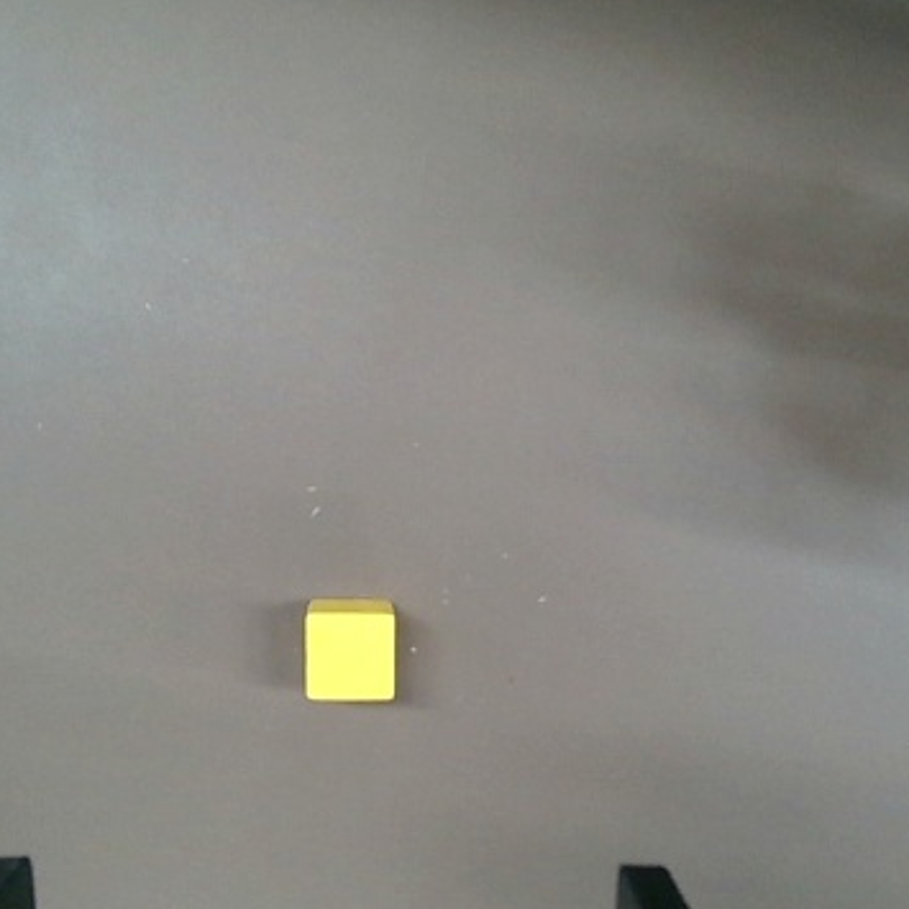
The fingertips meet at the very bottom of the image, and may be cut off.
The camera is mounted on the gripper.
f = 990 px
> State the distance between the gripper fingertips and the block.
0.388 meters.
